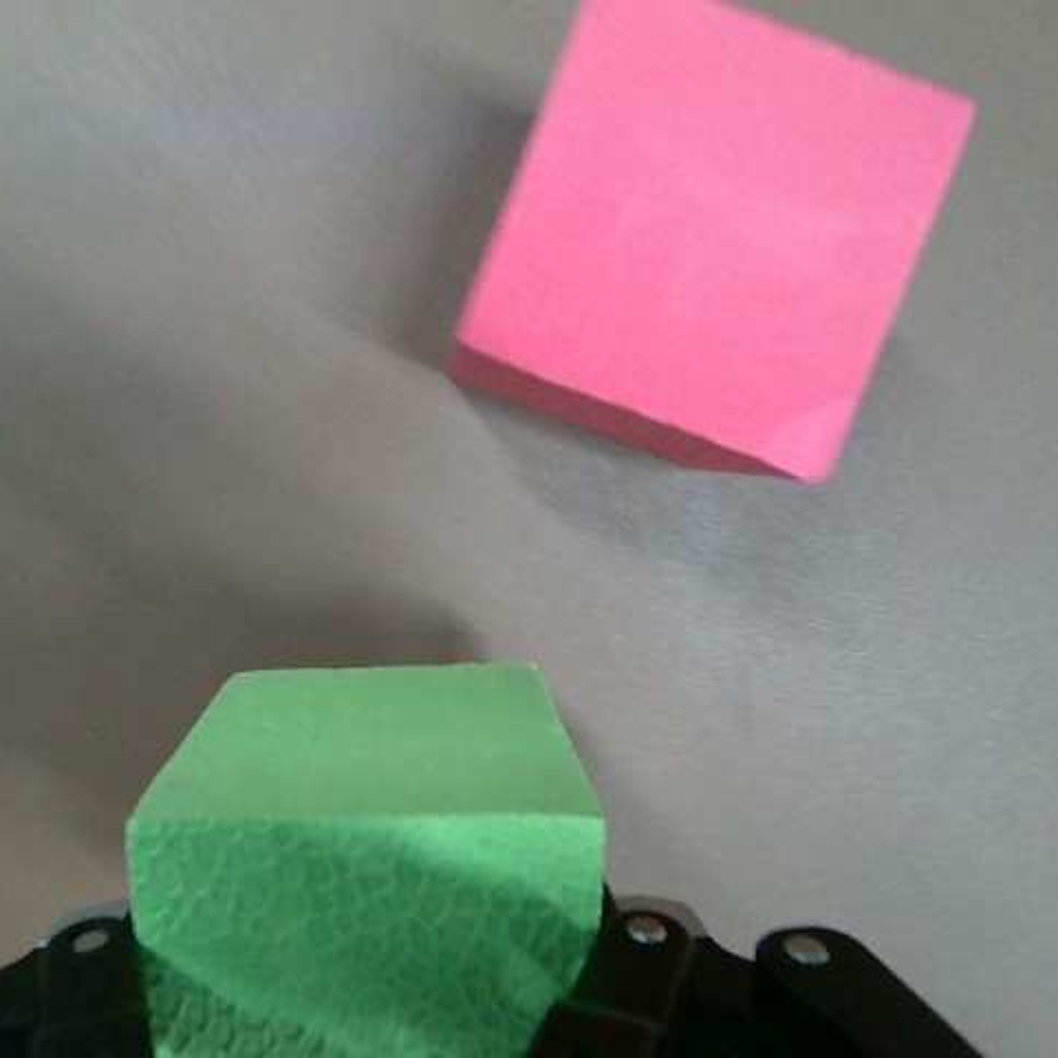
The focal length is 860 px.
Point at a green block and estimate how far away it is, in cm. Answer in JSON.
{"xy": [373, 860], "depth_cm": 11.0}
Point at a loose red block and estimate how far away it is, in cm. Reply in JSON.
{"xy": [715, 243], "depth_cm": 12.4}
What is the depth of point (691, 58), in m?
0.12
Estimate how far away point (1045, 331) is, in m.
0.19
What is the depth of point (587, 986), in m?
0.10
